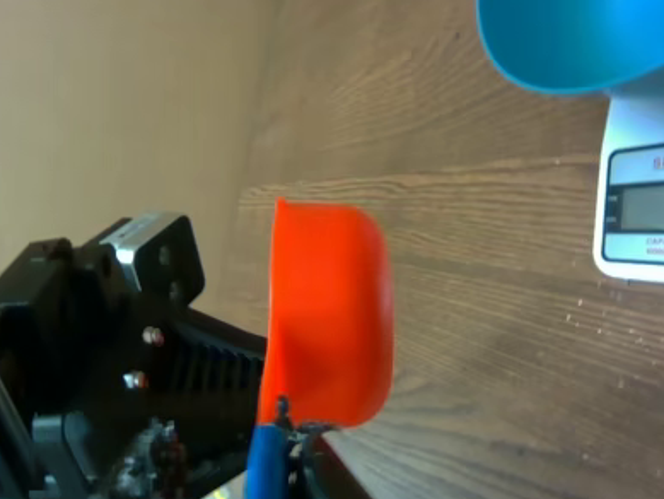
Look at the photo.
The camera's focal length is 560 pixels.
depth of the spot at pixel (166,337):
17cm.
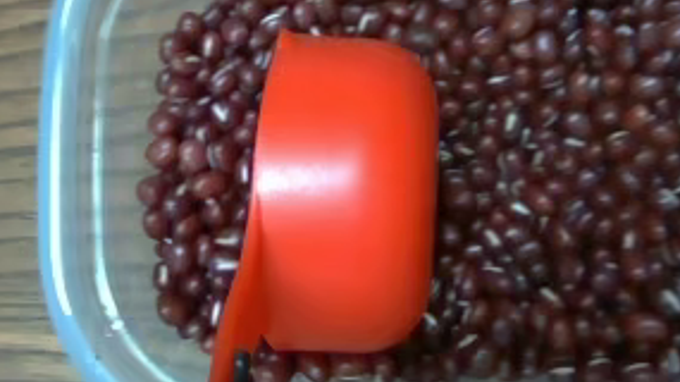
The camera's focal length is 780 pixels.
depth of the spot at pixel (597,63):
17cm.
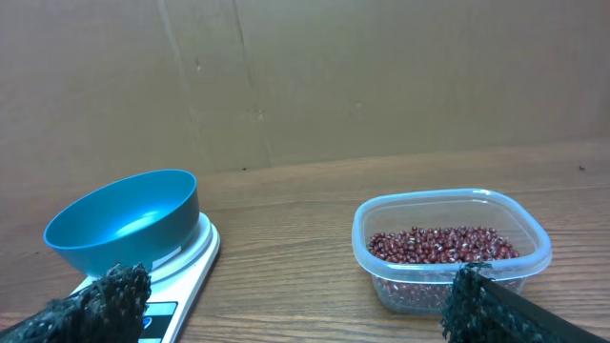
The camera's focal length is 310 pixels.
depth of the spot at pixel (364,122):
59cm.
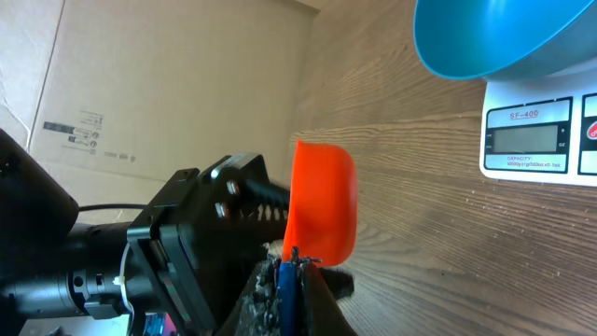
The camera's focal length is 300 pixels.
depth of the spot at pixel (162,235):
14cm.
